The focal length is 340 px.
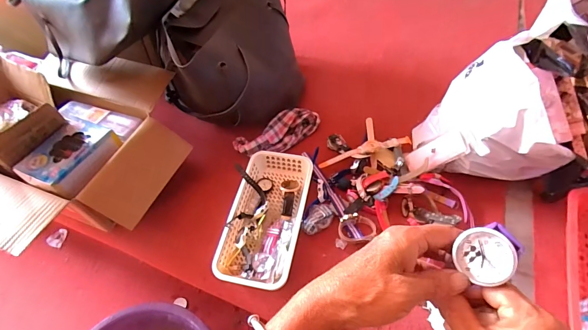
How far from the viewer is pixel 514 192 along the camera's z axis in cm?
67.0

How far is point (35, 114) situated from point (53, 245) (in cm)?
39.8

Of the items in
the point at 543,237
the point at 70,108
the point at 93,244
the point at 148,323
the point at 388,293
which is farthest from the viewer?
the point at 93,244

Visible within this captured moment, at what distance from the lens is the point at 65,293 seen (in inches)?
31.44

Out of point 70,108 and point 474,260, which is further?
point 70,108

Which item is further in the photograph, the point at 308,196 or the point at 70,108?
the point at 70,108

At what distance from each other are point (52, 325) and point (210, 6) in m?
0.81

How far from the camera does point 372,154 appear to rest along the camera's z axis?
2.386 ft

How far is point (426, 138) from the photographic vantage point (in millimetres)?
697

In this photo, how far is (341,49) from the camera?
99.1cm

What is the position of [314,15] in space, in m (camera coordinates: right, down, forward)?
(0.067, -0.479, 1.091)

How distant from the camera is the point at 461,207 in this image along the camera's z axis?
65.2 cm

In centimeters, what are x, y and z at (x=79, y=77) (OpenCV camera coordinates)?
(-50.0, -20.4, 79.2)

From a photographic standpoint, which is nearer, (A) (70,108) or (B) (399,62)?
(A) (70,108)

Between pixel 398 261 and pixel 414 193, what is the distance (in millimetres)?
414

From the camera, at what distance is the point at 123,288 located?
804 millimetres

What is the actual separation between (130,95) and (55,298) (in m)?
0.51

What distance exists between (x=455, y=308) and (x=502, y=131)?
0.39 m

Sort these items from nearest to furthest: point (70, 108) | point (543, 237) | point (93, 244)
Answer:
point (543, 237) → point (70, 108) → point (93, 244)

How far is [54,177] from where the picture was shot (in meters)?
0.59

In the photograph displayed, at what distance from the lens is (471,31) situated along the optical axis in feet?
3.35

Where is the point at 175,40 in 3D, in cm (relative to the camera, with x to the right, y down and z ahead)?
(-24.6, -25.9, 70.6)

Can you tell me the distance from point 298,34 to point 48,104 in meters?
0.68
